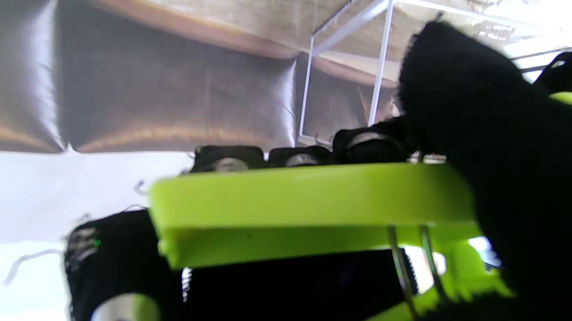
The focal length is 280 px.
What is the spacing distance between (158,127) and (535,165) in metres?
0.43

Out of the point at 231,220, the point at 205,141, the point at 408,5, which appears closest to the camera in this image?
the point at 231,220

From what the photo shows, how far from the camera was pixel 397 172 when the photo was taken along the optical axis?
7.0 centimetres

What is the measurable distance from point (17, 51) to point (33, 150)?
0.374 feet

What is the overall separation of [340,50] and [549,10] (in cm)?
25.6

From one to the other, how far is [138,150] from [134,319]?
380 mm

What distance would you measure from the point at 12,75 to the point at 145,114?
0.14 m

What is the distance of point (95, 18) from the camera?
0.36 metres

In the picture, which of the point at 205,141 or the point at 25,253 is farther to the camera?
the point at 205,141

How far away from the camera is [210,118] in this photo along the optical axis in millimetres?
469

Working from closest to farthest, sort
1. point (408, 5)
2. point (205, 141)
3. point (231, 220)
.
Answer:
point (231, 220), point (408, 5), point (205, 141)

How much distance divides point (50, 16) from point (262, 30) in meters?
0.27

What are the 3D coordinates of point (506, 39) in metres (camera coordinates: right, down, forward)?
(0.259, -0.142, 0.338)

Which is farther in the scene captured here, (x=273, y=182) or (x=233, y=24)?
(x=233, y=24)

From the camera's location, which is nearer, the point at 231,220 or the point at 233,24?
the point at 231,220

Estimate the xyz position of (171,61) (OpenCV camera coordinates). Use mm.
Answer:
(-174, -150, 424)

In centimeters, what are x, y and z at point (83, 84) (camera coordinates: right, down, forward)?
(-25.9, -9.7, 35.4)

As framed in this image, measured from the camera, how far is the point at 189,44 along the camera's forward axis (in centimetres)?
44.1

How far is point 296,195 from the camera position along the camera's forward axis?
6.9 centimetres

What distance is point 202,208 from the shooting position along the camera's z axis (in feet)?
0.23

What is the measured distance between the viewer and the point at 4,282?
30.9cm

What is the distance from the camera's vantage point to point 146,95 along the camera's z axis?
1.322 ft

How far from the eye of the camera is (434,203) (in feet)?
0.23
